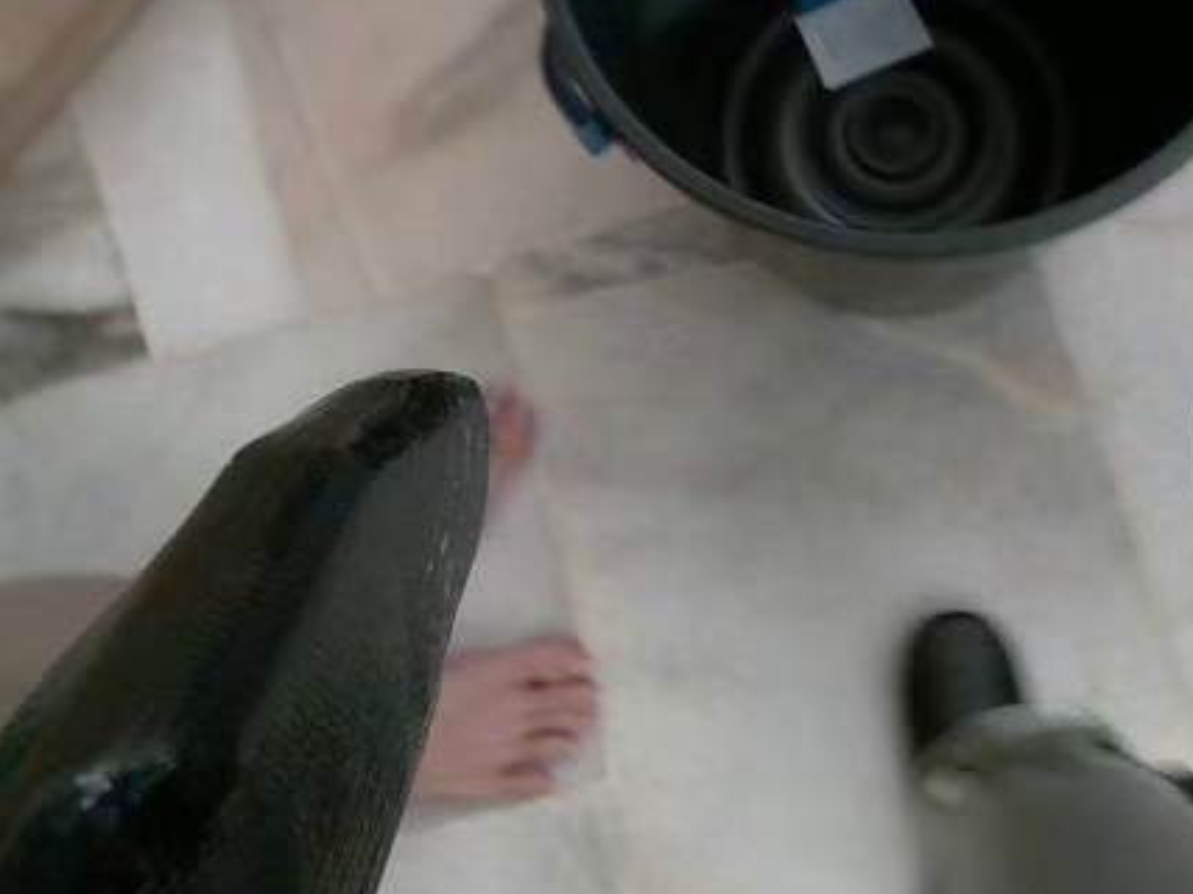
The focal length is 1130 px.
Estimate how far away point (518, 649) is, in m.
0.662
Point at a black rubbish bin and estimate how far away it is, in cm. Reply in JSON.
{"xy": [1026, 23], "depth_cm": 65.1}
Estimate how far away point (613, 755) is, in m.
0.656
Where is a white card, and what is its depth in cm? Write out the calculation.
Pixel: (864, 32)
Edges: (810, 56), (915, 10)
Size in the image = sqrt((915 - 810)**2 + (56 - 10)**2) = 115 px
Physical size ~ 7.0 cm
Distance = focal length * physical size / size in the image = 1130 * 7.0 / 115 = 68.8 cm
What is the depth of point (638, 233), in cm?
70.4
